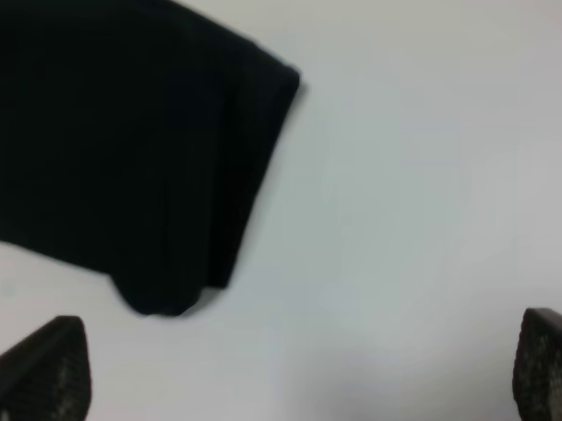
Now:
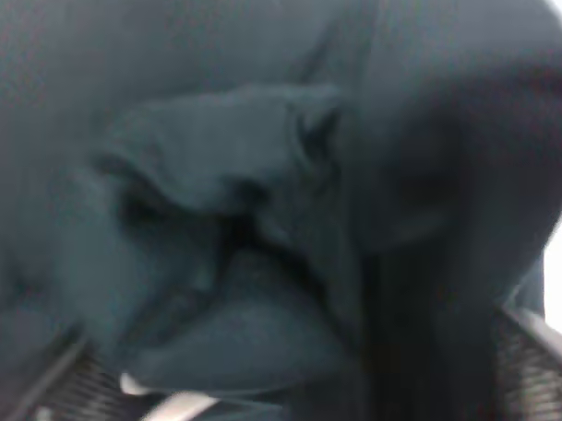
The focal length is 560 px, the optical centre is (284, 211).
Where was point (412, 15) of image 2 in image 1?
out of view
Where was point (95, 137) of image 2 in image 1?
out of view
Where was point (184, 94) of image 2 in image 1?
out of view
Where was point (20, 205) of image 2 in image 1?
out of view
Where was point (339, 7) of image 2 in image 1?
out of view
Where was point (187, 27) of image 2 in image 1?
out of view
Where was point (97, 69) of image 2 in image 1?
out of view
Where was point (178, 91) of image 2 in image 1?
out of view
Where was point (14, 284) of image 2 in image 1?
out of view
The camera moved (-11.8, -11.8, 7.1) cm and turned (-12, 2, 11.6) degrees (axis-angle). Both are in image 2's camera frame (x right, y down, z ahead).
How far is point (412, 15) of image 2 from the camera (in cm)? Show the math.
Same point in image 1: out of view, so can't triangulate
Depth by eye ≈ 19.2 cm
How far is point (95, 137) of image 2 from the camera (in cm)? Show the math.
Same point in image 1: out of view, so can't triangulate
Depth by eye ≈ 17.3 cm
